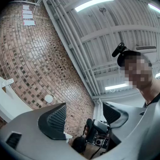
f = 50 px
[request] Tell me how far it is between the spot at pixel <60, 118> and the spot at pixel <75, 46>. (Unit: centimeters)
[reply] Approximately 177.9 centimeters
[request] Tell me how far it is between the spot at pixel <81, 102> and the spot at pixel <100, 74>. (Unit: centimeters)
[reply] Approximately 160.8 centimeters
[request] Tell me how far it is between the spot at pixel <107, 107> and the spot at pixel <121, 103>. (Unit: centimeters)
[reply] Approximately 360.7 centimeters
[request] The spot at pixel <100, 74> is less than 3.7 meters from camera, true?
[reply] Yes
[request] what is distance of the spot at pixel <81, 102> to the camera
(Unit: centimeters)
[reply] Approximately 172.5 centimeters
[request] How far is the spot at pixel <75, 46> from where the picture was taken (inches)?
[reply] Approximately 54.3 inches
